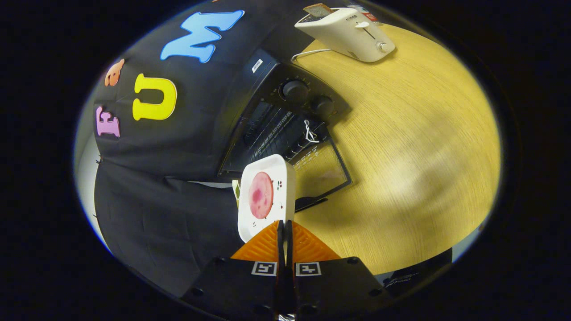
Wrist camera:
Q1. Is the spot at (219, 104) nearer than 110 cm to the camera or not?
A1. yes

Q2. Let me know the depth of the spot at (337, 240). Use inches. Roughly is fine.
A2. around 9 in

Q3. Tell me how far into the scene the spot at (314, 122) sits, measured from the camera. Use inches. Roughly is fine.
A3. around 10 in

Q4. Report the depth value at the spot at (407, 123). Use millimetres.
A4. around 170 mm

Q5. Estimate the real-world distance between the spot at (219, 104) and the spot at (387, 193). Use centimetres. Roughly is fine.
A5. around 74 cm

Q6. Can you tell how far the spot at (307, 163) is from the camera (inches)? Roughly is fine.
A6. around 14 in

